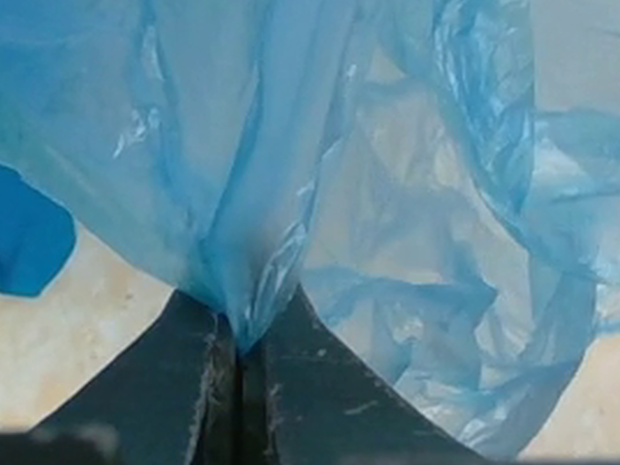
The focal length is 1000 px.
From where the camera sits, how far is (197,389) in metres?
0.093

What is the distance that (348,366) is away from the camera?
0.102 m

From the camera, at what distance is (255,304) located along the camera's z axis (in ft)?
0.393

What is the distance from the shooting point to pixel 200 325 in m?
0.113

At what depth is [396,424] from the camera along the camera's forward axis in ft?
0.287

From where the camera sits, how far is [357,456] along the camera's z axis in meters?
0.080
